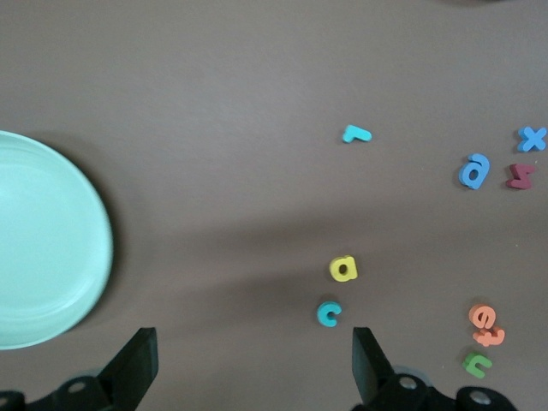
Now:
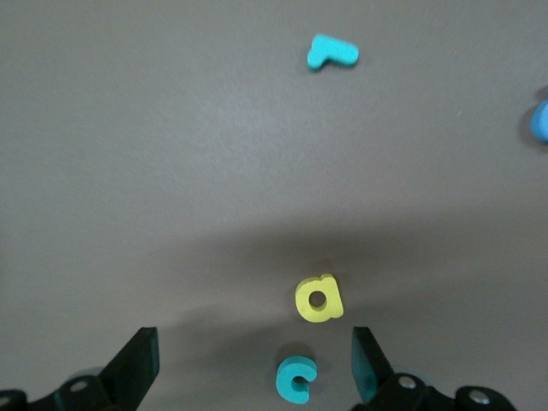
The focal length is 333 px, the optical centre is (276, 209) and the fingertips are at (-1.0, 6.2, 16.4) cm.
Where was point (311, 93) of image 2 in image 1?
[343, 155]
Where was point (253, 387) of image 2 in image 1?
[301, 317]
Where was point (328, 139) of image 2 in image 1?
[351, 179]
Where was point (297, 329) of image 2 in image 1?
[330, 285]
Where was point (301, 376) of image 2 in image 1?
[332, 311]
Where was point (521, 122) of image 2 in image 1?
[453, 174]
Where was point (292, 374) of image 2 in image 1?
[327, 310]
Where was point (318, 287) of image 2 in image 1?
[344, 262]
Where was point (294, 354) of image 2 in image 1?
[328, 300]
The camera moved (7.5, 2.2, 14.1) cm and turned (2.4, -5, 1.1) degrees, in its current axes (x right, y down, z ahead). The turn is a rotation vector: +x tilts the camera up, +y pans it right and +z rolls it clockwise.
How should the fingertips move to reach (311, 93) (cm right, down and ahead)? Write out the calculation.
In image 1: (343, 155)
Lens distortion: small
Corrected for the turn = (343, 155) rotated by (-2.4, 5, -1.1) degrees = (372, 167)
Parallax in y = 167 - 93 = 74 px
Pixels from centre = 167 - 209 = -42 px
Depth = (focal length × move down - pixels from centre × move ahead) / parallax = (333 × 2.2 - (-42) × 14.1) / 74 = (732.6 - (-592.2)) / 74 = 1324.8 / 74 = 17.9 cm
Right of the camera = (x - centre x) × depth / focal length = (311 - 276) × 17.9 / 333 = 1.9 cm
Down from the camera = (y - centre y) × depth / focal length = (93 - 209) × 17.9 / 333 = -6.2 cm
From the fingertips = (right, down, depth) - fingertips = (1.9, -6.2, 17.9) - (-1.0, 6.2, 16.4) = (2.9, -12.4, 1.5) cm
Between the fingers? no
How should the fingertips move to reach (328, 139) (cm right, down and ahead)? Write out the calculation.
In image 1: (351, 179)
Lens distortion: small
Corrected for the turn = (351, 179) rotated by (-2.4, 5, -1.1) degrees = (381, 191)
Parallax in x = 381 - 328 = 53 px
Pixels from centre = 381 - 276 = 105 px
Depth = (focal length × move right - pixels from centre × move ahead) / parallax = (333 × 7.5 - 105 × 14.1) / 53 = (2497.5 - 1480.5) / 53 = 1017 / 53 = 19.2 cm
Right of the camera = (x - centre x) × depth / focal length = (328 - 276) × 19.2 / 333 = 3.0 cm
Down from the camera = (y - centre y) × depth / focal length = (139 - 209) × 19.2 / 333 = -4.0 cm
From the fingertips = (right, down, depth) - fingertips = (3.0, -4.0, 19.2) - (-1.0, 6.2, 16.4) = (4.0, -10.2, 2.8) cm
Between the fingers? no
